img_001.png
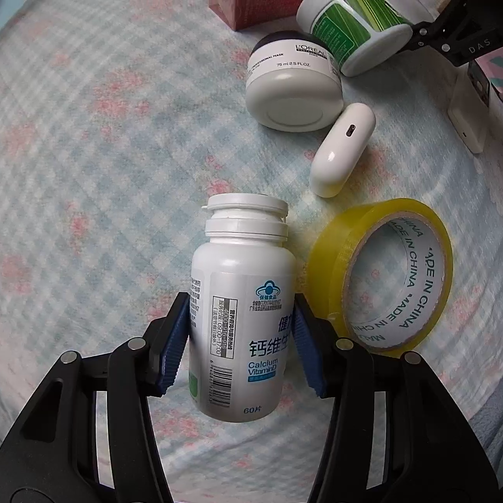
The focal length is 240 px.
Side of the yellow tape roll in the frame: right.
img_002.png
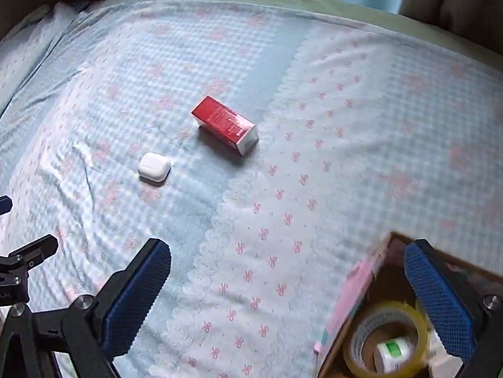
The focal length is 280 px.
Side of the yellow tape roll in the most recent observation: right.
